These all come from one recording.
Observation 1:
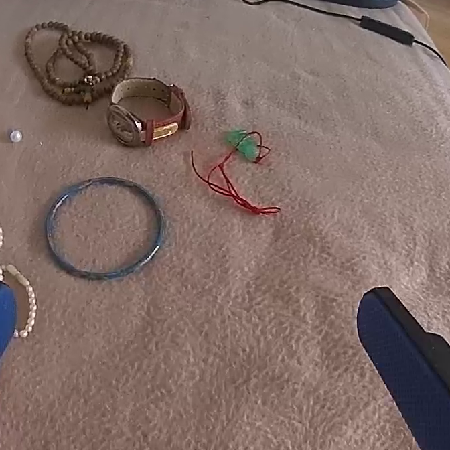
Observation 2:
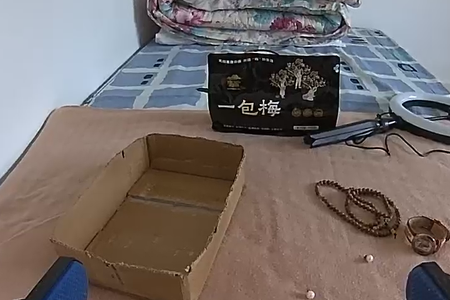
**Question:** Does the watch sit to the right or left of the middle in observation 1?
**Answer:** Left.

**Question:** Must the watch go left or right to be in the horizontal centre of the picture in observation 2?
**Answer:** Left.

